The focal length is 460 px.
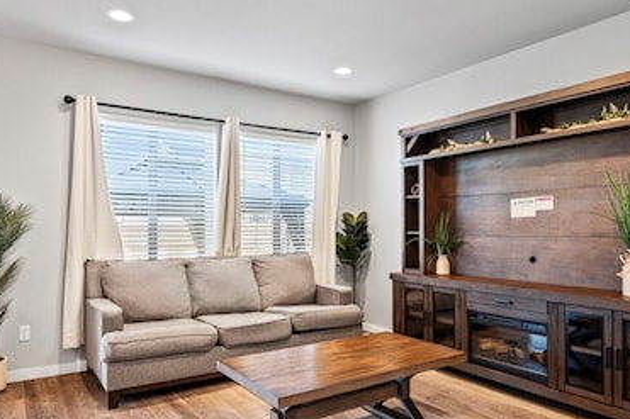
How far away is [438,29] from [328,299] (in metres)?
2.58

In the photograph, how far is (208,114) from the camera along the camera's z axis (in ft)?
15.1

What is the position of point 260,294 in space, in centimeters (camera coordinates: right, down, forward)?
(-52, 82, 441)

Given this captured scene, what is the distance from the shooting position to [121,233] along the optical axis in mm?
4131

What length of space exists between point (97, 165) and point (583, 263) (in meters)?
3.89

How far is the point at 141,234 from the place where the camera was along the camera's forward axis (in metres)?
4.25

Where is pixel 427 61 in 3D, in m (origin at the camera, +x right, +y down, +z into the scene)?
(1.00, -1.31, 4.18)

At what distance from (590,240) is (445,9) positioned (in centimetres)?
190

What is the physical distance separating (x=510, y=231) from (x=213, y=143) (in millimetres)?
2879

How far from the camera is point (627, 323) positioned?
269 cm

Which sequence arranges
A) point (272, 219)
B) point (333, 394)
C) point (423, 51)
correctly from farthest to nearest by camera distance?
point (272, 219) > point (423, 51) > point (333, 394)

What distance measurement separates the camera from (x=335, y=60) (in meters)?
4.11

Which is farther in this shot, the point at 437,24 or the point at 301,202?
the point at 301,202

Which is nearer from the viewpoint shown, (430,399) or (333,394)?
(333,394)

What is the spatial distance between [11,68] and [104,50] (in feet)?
2.33

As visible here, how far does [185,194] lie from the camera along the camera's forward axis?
4.50 m

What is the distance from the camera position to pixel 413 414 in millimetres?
2753

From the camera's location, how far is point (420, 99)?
15.7 ft

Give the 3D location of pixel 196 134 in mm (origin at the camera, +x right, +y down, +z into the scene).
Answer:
(-1163, -724, 4559)

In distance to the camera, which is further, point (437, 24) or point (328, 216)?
point (328, 216)

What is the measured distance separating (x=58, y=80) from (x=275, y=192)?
88.6 inches

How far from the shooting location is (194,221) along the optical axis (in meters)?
4.54

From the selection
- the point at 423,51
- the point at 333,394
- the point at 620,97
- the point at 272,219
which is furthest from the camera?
the point at 272,219
